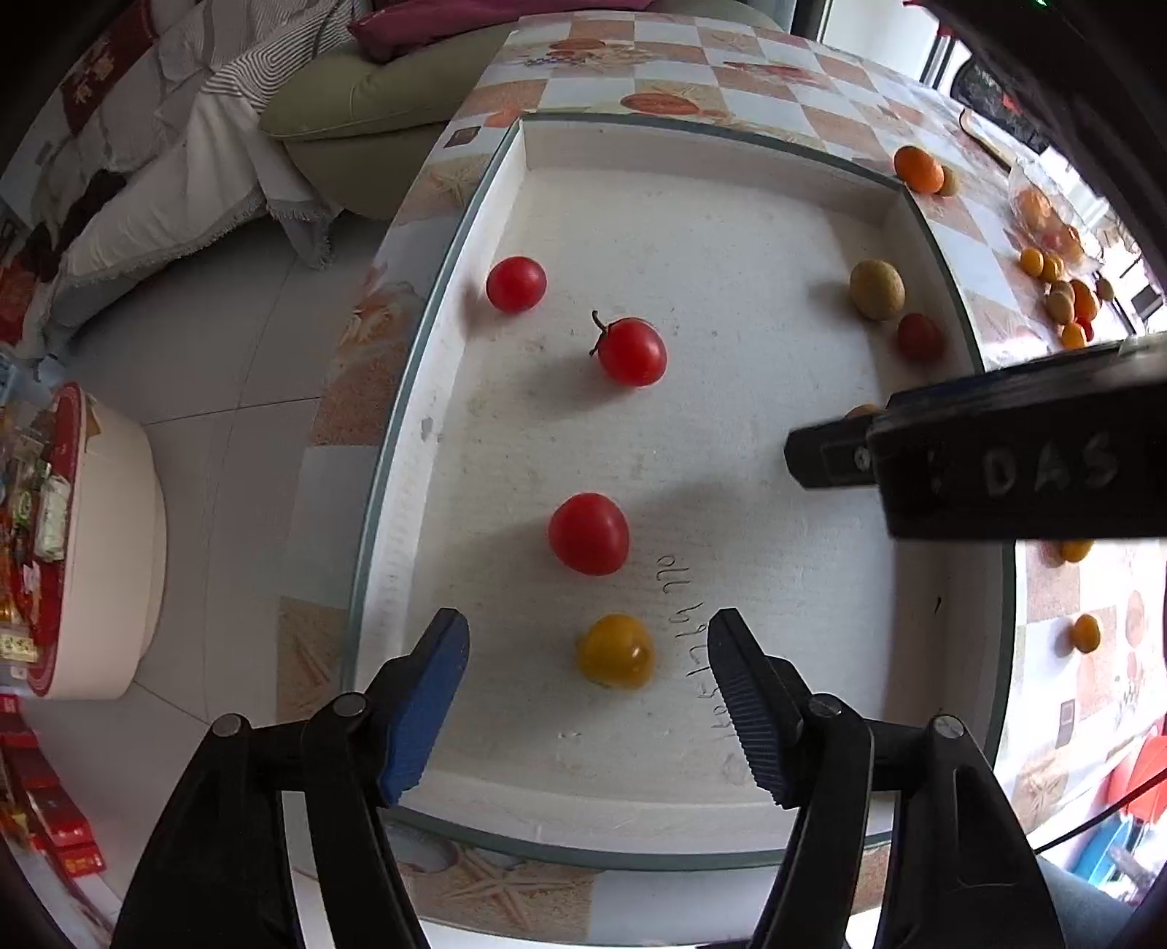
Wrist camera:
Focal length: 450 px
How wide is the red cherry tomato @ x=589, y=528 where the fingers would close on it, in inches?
0.9 in.
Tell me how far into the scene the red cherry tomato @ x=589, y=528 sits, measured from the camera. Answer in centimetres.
12.3 cm.
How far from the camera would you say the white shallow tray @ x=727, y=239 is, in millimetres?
175 mm.
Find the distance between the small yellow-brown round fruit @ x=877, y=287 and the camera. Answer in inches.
5.7 in.
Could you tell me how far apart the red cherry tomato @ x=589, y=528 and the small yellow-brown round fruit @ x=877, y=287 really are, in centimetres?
15.5 cm.
